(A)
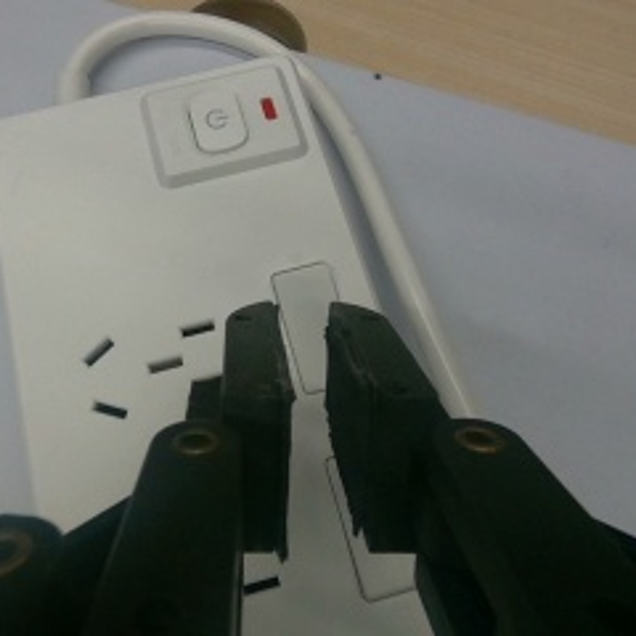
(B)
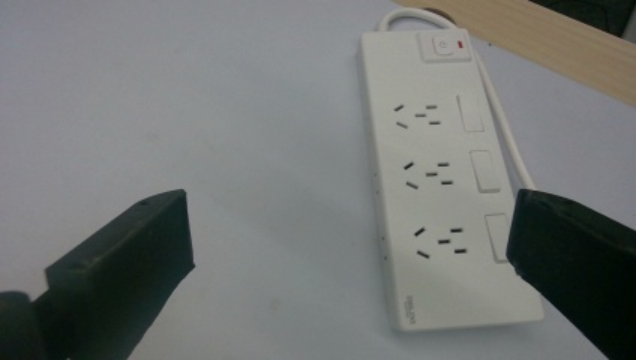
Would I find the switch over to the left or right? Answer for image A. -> left
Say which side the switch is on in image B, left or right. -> right
